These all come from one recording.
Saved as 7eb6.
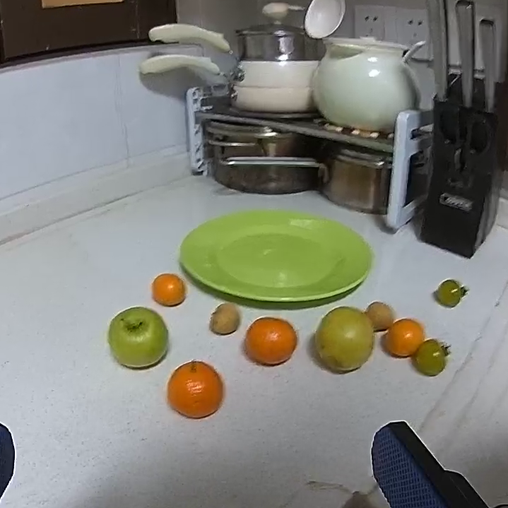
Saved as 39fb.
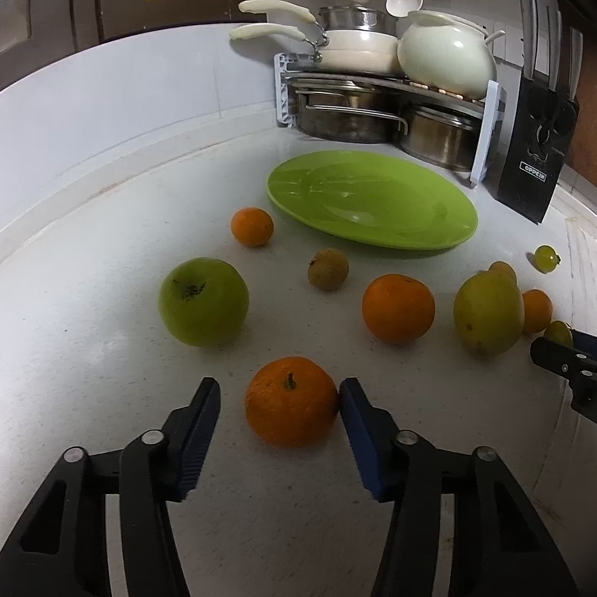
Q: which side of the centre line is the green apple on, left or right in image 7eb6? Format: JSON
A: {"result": "left"}
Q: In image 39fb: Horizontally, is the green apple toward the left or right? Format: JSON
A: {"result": "left"}
